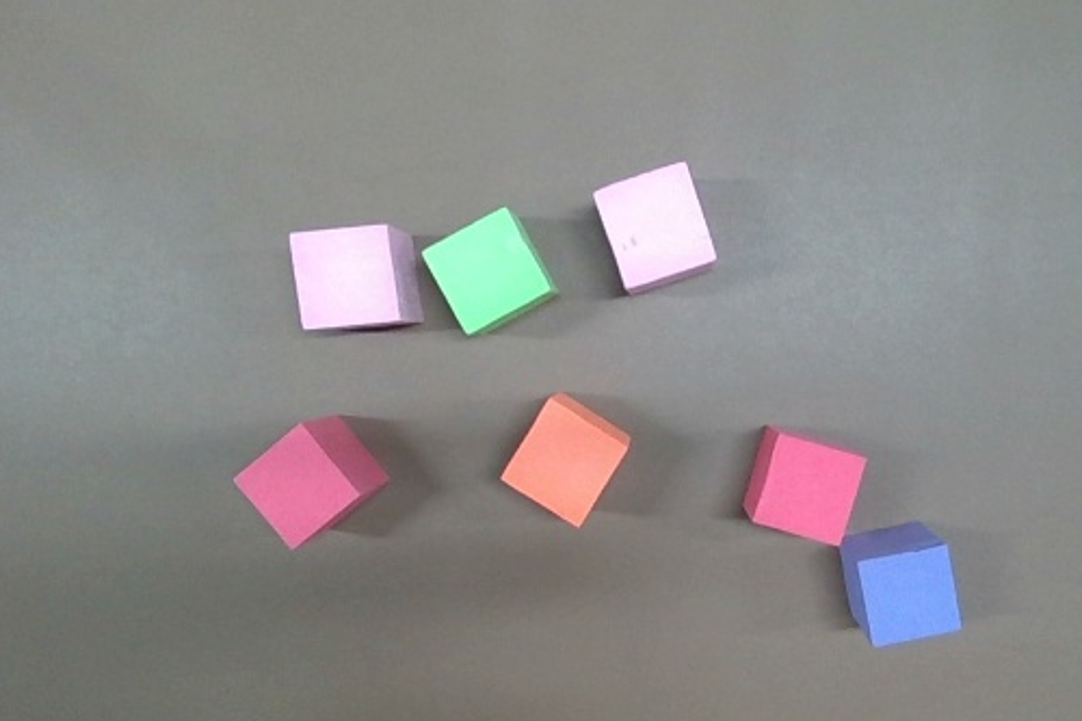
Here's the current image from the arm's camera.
### If the left half of the photo were blacked out, could you still see the pink block at (319, 473)?
no

### If the image is covered over from the top downward, is the green block at (487, 269) hidden before the pink cube at (806, 479)?
yes

### Passing an item from the spot of the orange block at (570, 453) to the spot of the pink block at (319, 473), which image direction does it move: left or right?
left

### If the pink cube at (806, 479) shifted slightly right in the frame, would the horizontal distance between the pink cube at (806, 479) and the green block at (487, 269) shrink?
no

